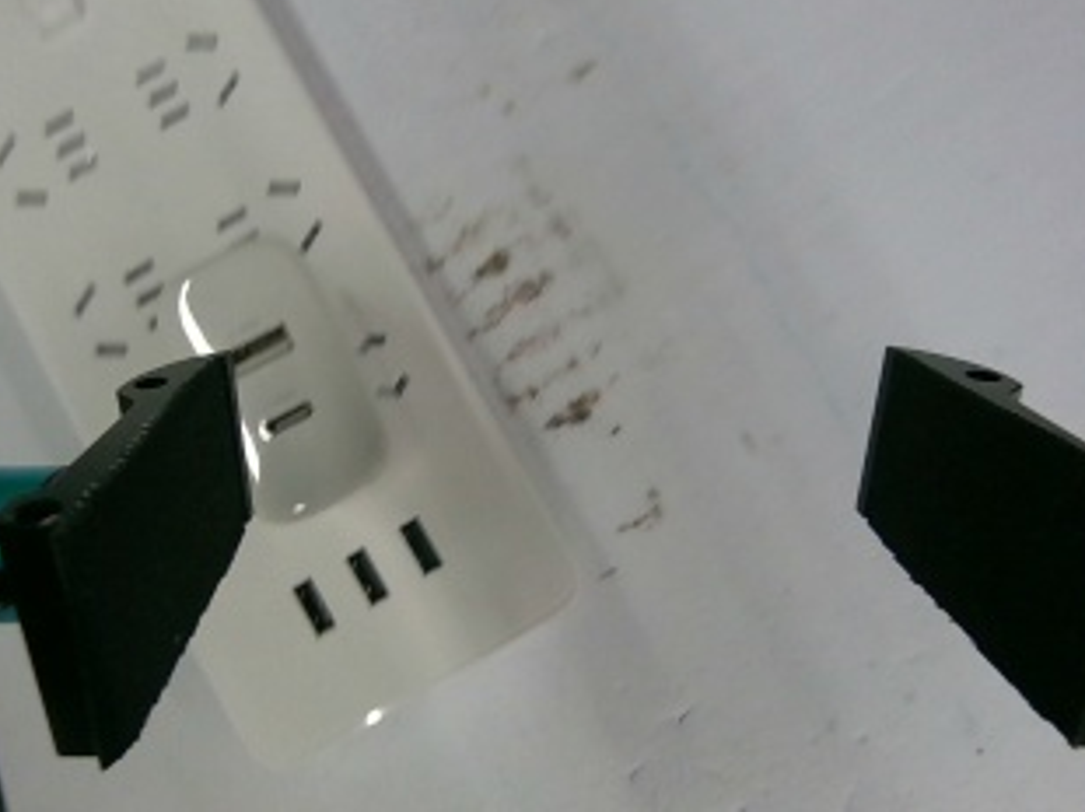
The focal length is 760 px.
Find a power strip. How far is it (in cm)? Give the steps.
Position in the image: (138, 152)
Opposite edges: (62, 391), (375, 213)
Span in the image = sqrt((375 - 62)^2 + (391 - 213)^2) = 360 px
Real span ≈ 8.4 cm
Depth = focal length * real span / span in the image = 760 * 8.4 / 360 = 17.7 cm
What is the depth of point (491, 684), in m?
0.199
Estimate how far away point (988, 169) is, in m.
0.211
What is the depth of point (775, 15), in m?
0.214
